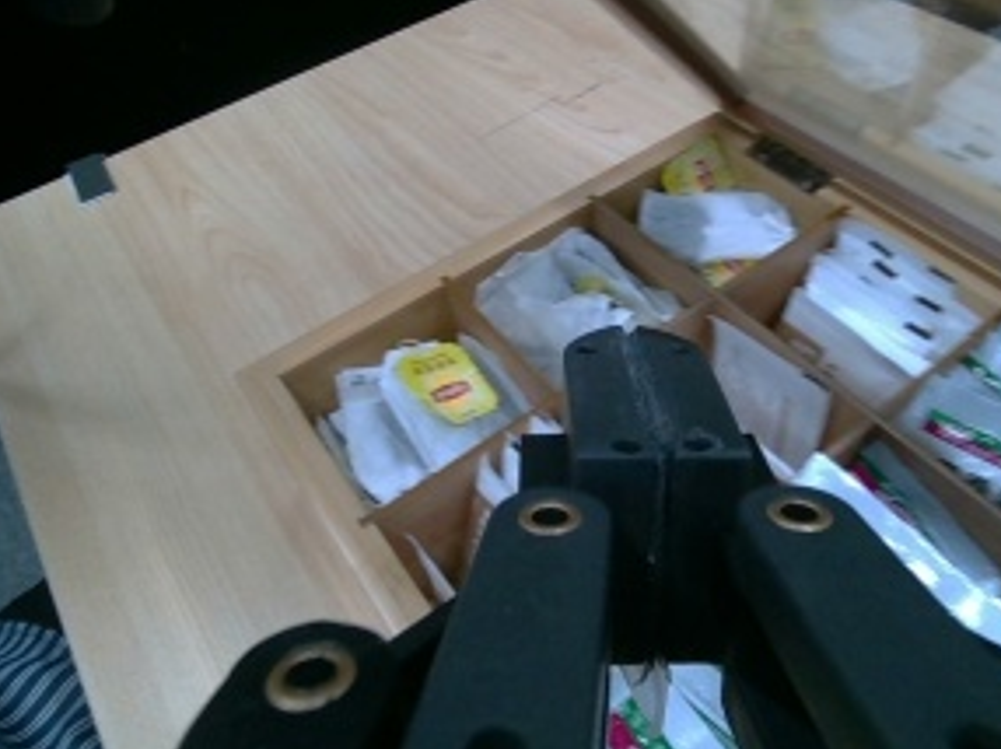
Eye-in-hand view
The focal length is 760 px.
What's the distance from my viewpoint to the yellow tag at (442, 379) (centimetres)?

26.6 centimetres.

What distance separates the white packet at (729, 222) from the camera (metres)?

0.310 metres.

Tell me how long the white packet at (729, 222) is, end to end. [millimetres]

59 millimetres.

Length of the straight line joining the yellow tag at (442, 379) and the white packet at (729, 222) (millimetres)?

133 millimetres.

